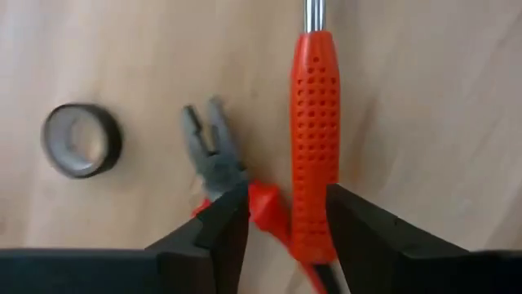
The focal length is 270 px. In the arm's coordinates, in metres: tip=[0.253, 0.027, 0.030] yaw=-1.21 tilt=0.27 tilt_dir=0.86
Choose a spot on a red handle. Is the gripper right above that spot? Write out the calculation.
Red handle: at (314, 155)
Going straight down, the gripper lands at: (289, 185)
Gap right in the image ~ 0.011 m
Gap up in the image ~ 0.015 m
Image right, in the arm's axes = (cos(yaw), sin(yaw)) = (cos(-1.21), sin(-1.21)) = (0.353, -0.936)
Image up, in the arm's axes = (-sin(yaw), cos(yaw)) = (0.936, 0.353)
Move = gap right * image right + gap up * image up = 0.011 * (0.353, -0.936) + 0.015 * (0.936, 0.353) = (0.018, -0.005) m
Goal = tip + move = (0.253, 0.027) + (0.018, -0.005) = (0.271, 0.022) m
Distance to move = sqrt(0.018**2 + (-0.005)**2) = 0.019 m
Lined up (within 0.02 m)? 0.019 < 0.02, so yes
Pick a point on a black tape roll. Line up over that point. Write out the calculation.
Black tape roll: at (82, 141)
Going straight down, the gripper lands at: (289, 185)
Gap right in the image ~ -0.122 m
Gap up in the image ~ 0.020 m
Image right, in the arm's axes = (cos(yaw), sin(yaw)) = (cos(-1.21), sin(-1.21)) = (0.353, -0.936)
Image up, in the arm's axes = (-sin(yaw), cos(yaw)) = (0.936, 0.353)
Move = gap right * image right + gap up * image up = -0.122 * (0.353, -0.936) + 0.020 * (0.936, 0.353) = (-0.024, 0.121) m
Goal = tip + move = (0.253, 0.027) + (-0.024, 0.121) = (0.229, 0.148) m
Distance to move = sqrt((-0.024)**2 + 0.121**2) = 0.123 m
Lined up before the move (within 0.02 m)? 0.123 >= 0.02, so no
